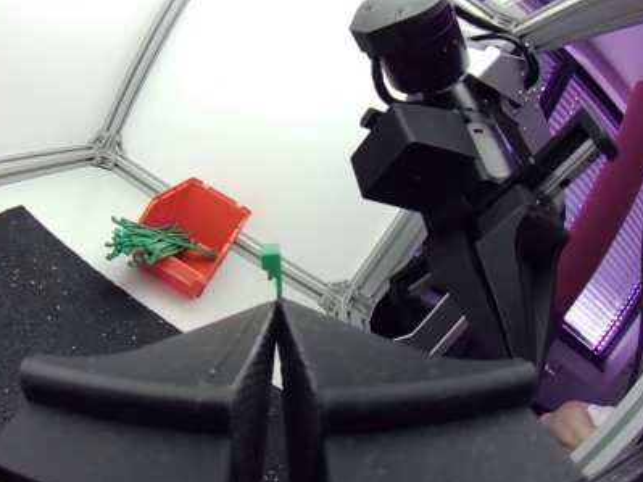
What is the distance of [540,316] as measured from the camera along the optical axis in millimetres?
149

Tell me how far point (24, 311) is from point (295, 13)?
0.754m

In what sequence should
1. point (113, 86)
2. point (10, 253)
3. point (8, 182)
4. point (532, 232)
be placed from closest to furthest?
point (532, 232) < point (10, 253) < point (8, 182) < point (113, 86)

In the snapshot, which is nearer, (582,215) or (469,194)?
(469,194)

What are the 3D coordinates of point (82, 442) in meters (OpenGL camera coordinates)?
(-0.025, -0.023, -0.029)

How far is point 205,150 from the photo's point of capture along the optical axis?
787mm

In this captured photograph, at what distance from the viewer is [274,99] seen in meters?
0.749

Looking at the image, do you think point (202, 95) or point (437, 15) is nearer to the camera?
point (437, 15)

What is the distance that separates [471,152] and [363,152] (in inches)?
2.14

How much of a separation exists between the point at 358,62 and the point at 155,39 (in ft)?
1.541

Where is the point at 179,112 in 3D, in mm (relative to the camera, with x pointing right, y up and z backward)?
(-324, 297, -762)

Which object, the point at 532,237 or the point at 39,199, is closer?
the point at 532,237

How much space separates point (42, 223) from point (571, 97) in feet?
10.086

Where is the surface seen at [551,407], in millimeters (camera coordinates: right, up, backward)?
(2100, -1510, -2562)

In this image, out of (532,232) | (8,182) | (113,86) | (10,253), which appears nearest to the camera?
(532,232)

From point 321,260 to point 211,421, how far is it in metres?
0.819

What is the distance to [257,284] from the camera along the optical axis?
75.5cm

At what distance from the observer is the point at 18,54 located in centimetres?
37.3

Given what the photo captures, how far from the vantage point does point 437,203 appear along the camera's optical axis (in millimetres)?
184

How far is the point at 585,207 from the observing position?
2042mm

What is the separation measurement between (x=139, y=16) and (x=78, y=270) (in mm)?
568

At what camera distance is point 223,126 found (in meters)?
0.770

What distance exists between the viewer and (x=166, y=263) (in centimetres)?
51.5
